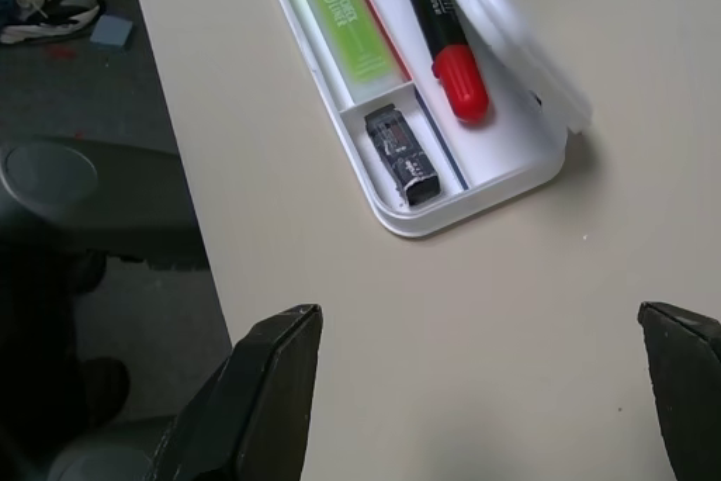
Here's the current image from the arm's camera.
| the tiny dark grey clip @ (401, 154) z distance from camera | 23.2 cm |
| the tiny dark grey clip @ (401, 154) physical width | 1.7 cm |
